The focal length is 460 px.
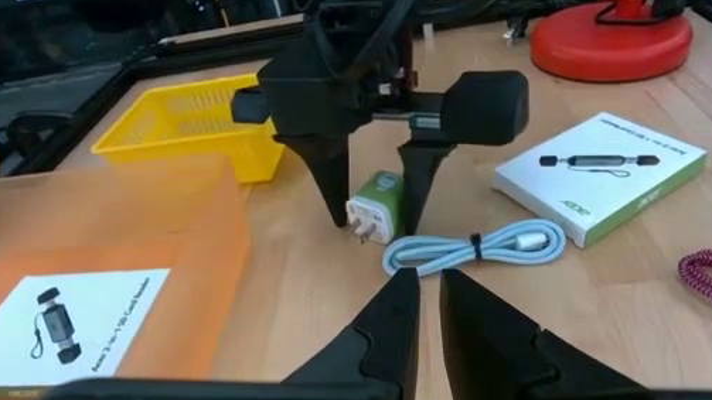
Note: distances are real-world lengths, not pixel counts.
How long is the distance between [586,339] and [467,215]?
11.5cm

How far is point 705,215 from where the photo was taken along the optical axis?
274 millimetres

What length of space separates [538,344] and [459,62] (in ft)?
1.587

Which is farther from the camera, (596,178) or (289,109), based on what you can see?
(596,178)

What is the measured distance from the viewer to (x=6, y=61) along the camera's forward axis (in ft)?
10.944

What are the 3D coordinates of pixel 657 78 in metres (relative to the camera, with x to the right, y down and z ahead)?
(0.276, -0.112, 0.408)

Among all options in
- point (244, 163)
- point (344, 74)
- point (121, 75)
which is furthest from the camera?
point (121, 75)

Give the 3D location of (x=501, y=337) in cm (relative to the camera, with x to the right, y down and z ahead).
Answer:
(2.2, 2.1, 6.9)

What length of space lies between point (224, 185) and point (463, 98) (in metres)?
0.160

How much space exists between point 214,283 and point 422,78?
0.322 meters

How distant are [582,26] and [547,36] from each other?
0.036m

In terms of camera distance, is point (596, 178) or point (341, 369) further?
point (596, 178)

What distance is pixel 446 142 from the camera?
0.846 feet

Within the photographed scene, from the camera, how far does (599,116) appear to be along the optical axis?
0.351 meters

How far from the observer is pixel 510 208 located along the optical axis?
31.3cm

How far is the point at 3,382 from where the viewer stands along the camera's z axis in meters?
0.265

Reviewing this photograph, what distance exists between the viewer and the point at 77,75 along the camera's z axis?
338.6cm

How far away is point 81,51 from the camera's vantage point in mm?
3249

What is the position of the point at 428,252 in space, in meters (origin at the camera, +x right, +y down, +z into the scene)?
(0.045, 0.033, 0.282)

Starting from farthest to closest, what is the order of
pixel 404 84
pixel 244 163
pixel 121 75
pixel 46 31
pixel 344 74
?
pixel 46 31, pixel 121 75, pixel 244 163, pixel 404 84, pixel 344 74

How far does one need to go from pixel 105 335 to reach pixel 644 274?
317 millimetres

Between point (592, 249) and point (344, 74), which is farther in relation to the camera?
point (592, 249)

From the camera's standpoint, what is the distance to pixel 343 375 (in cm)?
5.9
